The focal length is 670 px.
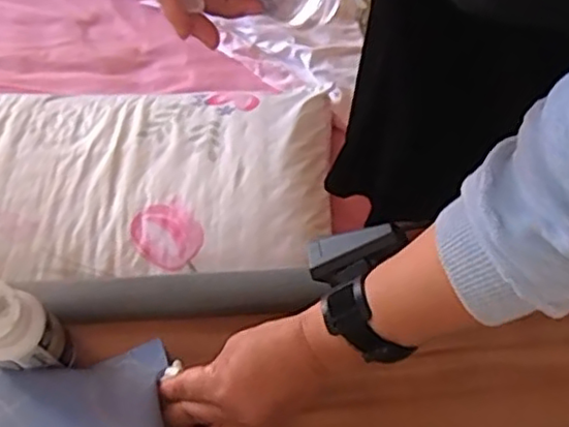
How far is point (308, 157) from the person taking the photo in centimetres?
104.0

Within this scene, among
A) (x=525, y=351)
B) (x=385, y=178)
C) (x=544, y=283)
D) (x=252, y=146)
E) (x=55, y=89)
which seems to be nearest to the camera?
(x=544, y=283)

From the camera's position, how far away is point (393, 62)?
26.89 inches

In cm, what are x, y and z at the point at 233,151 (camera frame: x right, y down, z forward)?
(-7.7, -9.4, 102.8)

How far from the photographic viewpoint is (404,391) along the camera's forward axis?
1.739 feet

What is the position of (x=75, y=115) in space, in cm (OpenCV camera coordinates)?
(-33.9, -16.0, 111.4)

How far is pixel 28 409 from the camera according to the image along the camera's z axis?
1.515 feet

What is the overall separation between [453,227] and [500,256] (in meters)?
0.044

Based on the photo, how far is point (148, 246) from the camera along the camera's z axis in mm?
959

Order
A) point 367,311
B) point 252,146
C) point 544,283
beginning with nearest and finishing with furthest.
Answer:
point 544,283
point 367,311
point 252,146

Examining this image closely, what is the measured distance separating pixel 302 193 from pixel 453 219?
613mm

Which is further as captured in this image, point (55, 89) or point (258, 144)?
point (55, 89)

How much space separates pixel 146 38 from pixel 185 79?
11.7 centimetres

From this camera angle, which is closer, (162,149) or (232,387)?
(232,387)

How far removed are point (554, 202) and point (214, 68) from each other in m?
1.004

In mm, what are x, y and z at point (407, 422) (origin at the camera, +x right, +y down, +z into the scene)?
(95, 161, 518)

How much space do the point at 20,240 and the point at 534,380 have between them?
2.371 feet

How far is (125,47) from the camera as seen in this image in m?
1.274

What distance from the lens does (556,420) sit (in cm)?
53.4

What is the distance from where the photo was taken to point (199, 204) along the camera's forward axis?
980 millimetres

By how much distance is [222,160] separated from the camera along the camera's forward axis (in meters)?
1.017

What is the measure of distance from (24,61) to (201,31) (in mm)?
1002
